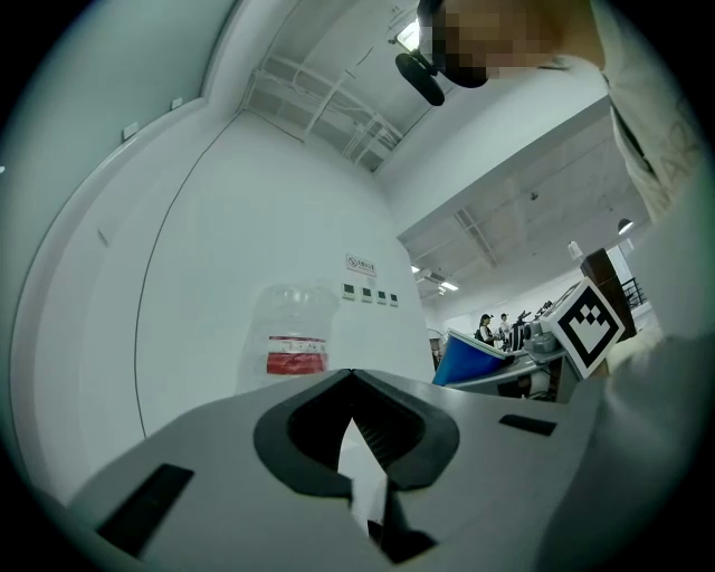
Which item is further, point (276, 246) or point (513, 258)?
point (513, 258)

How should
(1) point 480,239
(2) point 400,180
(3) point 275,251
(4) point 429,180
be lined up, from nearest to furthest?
(3) point 275,251, (4) point 429,180, (2) point 400,180, (1) point 480,239

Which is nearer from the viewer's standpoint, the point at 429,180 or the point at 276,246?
the point at 276,246

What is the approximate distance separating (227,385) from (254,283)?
1.378ft

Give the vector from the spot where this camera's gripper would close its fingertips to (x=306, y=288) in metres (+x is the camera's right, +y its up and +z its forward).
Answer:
(-0.170, 0.046, 0.420)

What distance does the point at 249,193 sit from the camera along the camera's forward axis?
783 millimetres

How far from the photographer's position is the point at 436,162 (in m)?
1.406

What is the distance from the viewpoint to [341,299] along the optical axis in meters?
0.941

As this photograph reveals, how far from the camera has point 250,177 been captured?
2.687 feet

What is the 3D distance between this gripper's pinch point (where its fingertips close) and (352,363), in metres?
0.798

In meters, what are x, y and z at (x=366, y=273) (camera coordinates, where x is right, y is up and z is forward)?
(0.071, 0.094, 1.175)

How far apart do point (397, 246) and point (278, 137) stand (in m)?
1.515

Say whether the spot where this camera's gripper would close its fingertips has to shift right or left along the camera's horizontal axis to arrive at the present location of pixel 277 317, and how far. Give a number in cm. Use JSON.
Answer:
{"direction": "left", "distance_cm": 23.9}

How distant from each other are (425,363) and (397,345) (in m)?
0.380

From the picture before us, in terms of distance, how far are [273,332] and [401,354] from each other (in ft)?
3.018

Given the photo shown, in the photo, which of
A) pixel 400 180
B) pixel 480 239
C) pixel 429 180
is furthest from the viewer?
pixel 480 239

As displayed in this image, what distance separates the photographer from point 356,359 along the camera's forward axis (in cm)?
85.6

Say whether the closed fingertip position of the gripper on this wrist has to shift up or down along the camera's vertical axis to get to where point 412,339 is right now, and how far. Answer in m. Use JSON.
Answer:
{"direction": "down", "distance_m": 0.357}

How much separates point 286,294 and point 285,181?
0.936m

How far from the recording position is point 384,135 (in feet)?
5.362

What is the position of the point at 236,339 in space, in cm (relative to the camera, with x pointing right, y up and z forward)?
(-45.3, -19.8, 53.9)

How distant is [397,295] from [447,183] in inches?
44.73

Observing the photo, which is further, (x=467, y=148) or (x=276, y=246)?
(x=467, y=148)

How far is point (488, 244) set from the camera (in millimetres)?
3738

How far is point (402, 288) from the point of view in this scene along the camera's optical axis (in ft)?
4.625

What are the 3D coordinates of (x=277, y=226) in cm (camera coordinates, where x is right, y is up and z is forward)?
(-43.2, 32.9, 84.0)

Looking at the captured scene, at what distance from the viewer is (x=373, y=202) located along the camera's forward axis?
169.6cm
